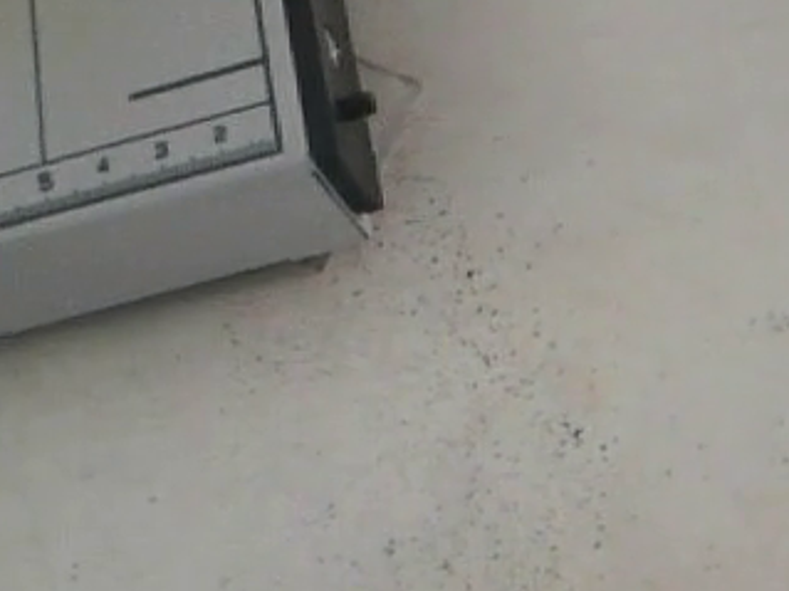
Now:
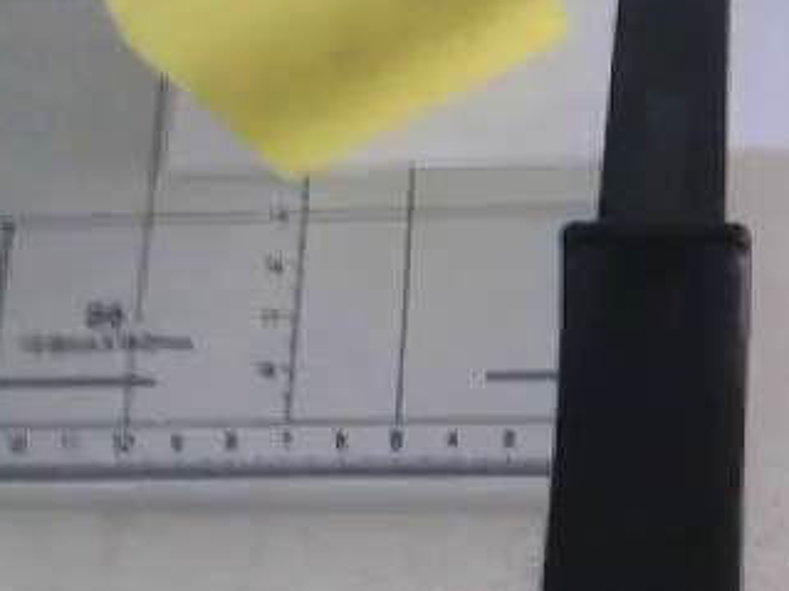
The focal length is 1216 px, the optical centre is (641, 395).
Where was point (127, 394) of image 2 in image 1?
out of view
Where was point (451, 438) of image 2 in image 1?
[102, 165]
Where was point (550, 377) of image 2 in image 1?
[195, 79]
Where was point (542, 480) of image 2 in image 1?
[206, 179]
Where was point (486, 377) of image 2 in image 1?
[129, 98]
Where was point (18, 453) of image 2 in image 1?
out of view
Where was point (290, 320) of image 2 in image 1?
out of view
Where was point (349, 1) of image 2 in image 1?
out of view
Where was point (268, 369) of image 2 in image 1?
out of view
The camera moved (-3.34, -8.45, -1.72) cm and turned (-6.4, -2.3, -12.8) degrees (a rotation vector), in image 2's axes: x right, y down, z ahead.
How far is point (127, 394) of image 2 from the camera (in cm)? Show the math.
In image 1: out of view, so can't triangulate
Depth by eye ≈ 22.2 cm
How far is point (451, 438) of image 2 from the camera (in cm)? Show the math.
In image 1: (102, 165)
Lens distortion: small
Without the rotation = (102, 165) rotated by (6.4, 2.3, 12.8) degrees = (223, -85)
Parallax in y = -85 − 438 = -523 px
Pixels from centre = -85 − 395 = -480 px
Depth = (focal length × move down − pixels from centre × move ahead) ÷ parallax = (1216 × (-8.45) − (-480) × (-1.72)) ÷ (-523) = (-10275.2 − 825.6) ÷ (-523) = -11100.8 ÷ (-523) = 21.2 cm
